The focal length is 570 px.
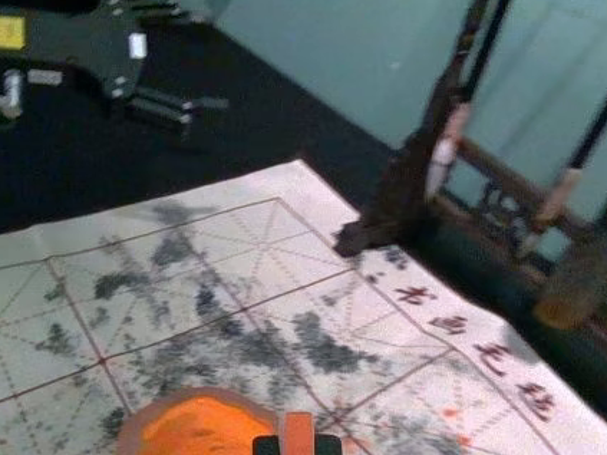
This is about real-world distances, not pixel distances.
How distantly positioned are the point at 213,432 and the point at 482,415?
0.159 meters

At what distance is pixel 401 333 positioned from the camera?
1.246 ft

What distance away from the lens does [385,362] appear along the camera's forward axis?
0.356 meters

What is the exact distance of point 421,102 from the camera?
55.4 centimetres

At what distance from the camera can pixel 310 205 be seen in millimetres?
484

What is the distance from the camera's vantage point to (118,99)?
33.5 cm

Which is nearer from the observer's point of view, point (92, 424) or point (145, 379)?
point (92, 424)

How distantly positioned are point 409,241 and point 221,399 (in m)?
0.229

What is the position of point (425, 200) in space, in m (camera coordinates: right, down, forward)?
(0.086, -0.019, 0.411)

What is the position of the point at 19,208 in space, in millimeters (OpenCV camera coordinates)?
(-212, -14, 411)

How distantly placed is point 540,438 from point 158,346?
0.231 m

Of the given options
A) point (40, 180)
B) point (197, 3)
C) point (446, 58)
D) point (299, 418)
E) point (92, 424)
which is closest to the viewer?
point (299, 418)

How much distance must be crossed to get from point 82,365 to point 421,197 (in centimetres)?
25.5

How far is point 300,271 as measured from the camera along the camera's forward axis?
41.4 centimetres

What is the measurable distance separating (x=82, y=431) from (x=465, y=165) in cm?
36.3

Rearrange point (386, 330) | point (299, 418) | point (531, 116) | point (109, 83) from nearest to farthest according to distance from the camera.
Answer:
point (299, 418)
point (109, 83)
point (386, 330)
point (531, 116)

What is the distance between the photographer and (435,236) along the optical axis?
0.477 m

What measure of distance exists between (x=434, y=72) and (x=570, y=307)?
0.291 meters

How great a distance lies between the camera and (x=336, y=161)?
552 mm

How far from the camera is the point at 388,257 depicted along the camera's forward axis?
0.445m

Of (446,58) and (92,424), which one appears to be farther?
(446,58)

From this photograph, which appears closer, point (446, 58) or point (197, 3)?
point (446, 58)

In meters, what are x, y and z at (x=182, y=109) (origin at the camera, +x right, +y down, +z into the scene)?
(-0.073, -0.071, 0.346)
